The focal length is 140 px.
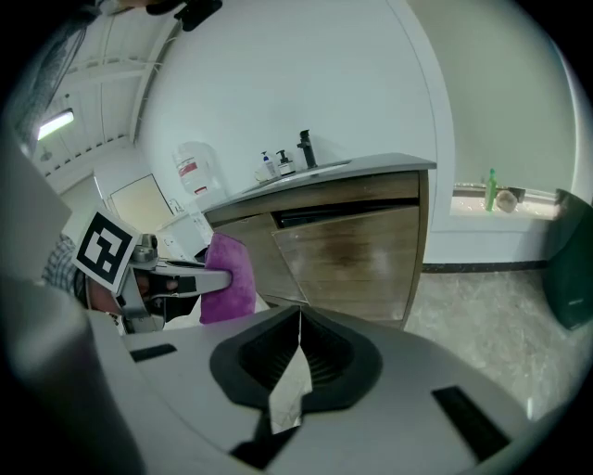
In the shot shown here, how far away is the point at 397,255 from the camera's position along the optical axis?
1.000 feet

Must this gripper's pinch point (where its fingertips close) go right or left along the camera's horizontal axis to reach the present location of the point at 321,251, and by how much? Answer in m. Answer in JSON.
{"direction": "right", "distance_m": 0.074}

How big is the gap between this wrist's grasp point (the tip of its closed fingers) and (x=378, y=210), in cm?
27.8

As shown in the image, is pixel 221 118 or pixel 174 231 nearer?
pixel 221 118

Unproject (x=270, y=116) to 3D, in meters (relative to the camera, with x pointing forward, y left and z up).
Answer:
(0.659, 0.161, 0.707)

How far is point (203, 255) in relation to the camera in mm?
1595

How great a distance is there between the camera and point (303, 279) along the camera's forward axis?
18.98 inches

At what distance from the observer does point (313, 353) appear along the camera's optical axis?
0.280 ft

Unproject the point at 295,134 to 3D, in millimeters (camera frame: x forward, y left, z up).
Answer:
(672, 14, 574)

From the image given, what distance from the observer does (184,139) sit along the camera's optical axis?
1034 mm

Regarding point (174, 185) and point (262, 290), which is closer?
point (262, 290)

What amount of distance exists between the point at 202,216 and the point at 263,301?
0.877m

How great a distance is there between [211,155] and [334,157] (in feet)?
3.440

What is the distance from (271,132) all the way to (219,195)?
74.3 cm

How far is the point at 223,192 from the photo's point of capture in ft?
3.862

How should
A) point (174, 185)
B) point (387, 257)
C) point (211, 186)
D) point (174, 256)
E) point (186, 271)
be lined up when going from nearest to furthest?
1. point (186, 271)
2. point (387, 257)
3. point (211, 186)
4. point (174, 185)
5. point (174, 256)

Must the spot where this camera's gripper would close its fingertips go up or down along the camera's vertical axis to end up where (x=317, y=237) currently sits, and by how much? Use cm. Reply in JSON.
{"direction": "up", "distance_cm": 5.3}

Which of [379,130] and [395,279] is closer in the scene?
[395,279]

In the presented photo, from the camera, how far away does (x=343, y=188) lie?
0.287 m

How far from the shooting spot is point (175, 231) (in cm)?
144.4

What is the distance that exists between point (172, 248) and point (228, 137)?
72.11 inches

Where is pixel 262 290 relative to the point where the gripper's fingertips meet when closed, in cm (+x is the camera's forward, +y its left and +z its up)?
(67.2, 19.8, -25.8)

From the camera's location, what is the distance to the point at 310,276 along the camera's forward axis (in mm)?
454

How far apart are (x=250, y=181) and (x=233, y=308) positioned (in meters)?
1.003

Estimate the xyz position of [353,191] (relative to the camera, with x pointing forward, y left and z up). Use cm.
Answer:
(28.1, -11.9, 9.9)

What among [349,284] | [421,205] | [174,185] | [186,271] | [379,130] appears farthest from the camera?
[174,185]

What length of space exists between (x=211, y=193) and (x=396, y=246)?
1342 millimetres
